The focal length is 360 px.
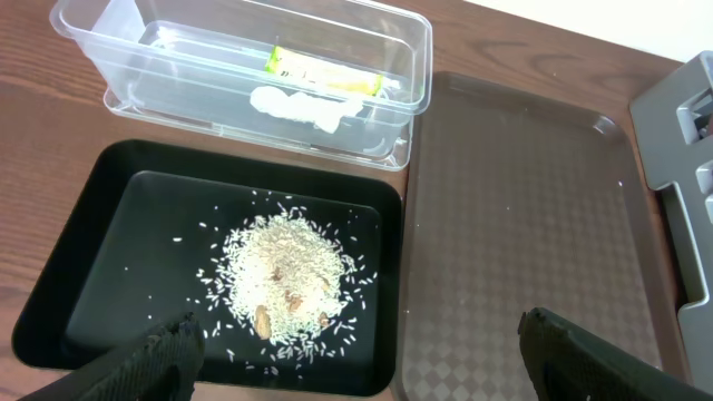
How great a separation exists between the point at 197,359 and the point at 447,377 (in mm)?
279

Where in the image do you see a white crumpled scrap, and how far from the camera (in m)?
(295, 106), 0.337 m

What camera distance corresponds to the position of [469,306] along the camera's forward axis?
1.155 ft

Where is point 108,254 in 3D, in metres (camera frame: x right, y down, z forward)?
(-0.217, 0.046, 0.309)

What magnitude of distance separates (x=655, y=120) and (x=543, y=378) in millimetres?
561

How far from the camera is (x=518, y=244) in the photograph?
0.393m

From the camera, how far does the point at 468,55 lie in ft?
1.689

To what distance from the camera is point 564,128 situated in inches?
19.09

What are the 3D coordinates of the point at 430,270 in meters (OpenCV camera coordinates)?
(0.071, 0.068, 0.360)

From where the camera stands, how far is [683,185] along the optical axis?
42.3 centimetres

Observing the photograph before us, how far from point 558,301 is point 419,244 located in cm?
15.8

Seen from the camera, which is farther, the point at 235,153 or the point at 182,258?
the point at 235,153

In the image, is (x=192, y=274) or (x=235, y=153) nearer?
(x=192, y=274)

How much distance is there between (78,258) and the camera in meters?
0.290

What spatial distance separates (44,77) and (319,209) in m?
0.323

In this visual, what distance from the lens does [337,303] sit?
0.328 meters

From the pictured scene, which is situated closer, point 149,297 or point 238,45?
point 149,297

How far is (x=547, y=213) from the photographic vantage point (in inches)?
16.48
